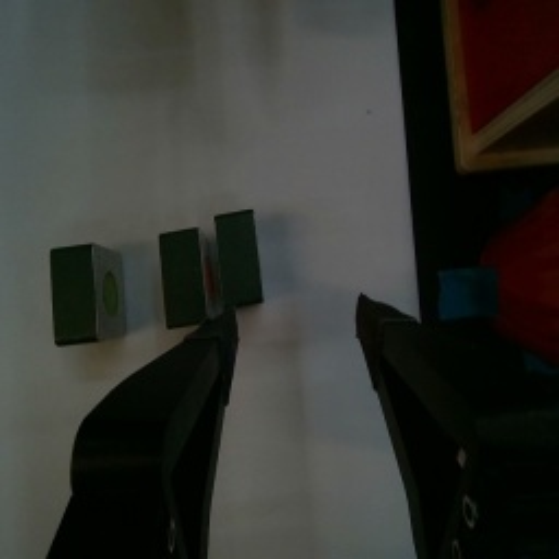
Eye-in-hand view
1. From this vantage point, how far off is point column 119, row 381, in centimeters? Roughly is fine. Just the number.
21
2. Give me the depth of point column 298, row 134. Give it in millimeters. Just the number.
220
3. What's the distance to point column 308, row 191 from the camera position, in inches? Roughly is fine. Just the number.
9
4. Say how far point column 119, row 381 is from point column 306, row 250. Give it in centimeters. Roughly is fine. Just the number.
13
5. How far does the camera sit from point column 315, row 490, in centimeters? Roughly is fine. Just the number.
21
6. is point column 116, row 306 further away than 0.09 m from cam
yes
